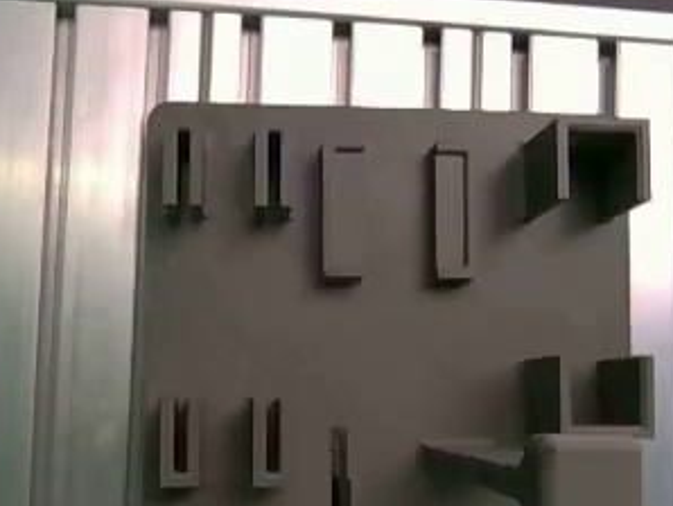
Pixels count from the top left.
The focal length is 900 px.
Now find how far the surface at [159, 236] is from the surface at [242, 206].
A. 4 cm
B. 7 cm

A. 4 cm

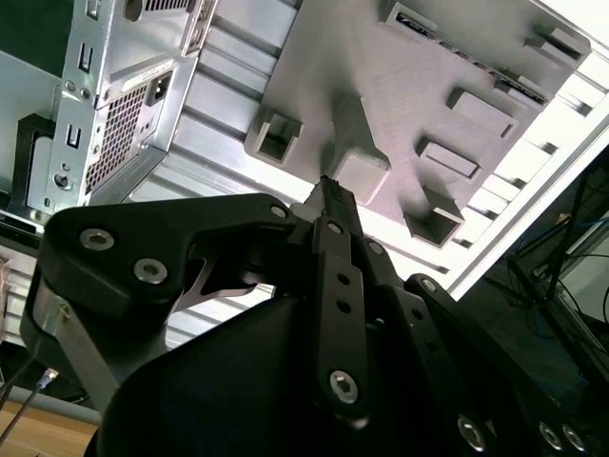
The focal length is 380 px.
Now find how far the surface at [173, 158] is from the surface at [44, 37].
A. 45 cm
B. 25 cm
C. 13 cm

C. 13 cm

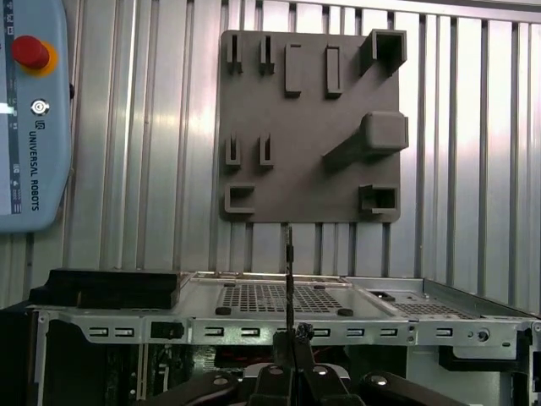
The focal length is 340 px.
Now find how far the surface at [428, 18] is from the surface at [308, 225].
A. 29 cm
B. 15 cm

A. 29 cm

